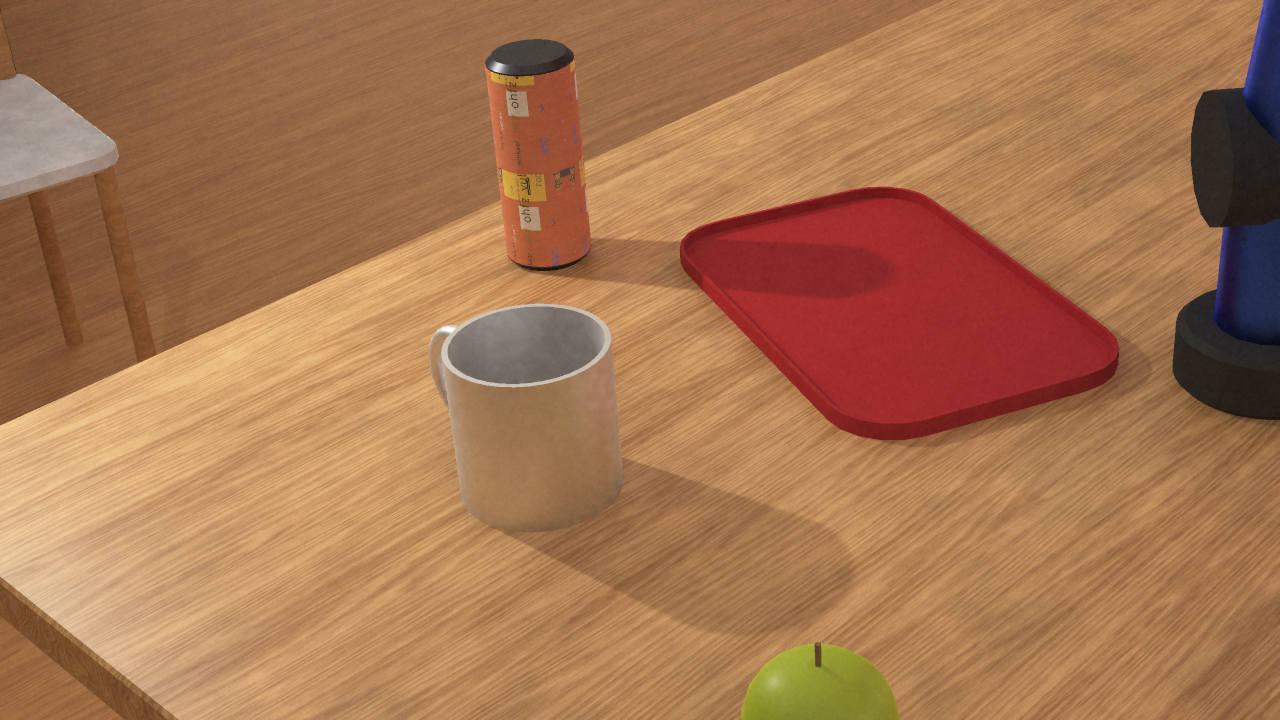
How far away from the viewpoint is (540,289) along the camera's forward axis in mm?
1096

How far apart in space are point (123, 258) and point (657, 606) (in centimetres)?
186.8

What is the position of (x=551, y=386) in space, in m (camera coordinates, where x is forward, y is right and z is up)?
(0.836, -0.041, -0.012)

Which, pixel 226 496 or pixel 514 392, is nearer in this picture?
pixel 514 392

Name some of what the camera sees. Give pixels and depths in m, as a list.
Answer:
- can (539, 153): 1.074 m

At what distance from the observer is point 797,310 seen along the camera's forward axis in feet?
3.426

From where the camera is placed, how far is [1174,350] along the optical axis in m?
0.949

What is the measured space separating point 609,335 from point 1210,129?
12.25 inches

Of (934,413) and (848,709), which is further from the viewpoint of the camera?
(934,413)

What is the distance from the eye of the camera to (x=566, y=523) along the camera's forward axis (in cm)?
87.4

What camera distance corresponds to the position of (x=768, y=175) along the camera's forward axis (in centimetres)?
122.0

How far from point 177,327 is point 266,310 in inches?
76.84

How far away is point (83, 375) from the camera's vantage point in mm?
2853

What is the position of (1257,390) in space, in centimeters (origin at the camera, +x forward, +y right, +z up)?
(90.4, 30.9, -1.5)

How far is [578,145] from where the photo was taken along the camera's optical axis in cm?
109.0

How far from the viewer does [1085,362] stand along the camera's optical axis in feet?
3.185

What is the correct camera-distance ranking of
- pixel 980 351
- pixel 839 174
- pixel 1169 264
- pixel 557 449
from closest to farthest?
pixel 557 449, pixel 980 351, pixel 1169 264, pixel 839 174

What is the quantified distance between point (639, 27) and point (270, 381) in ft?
10.447
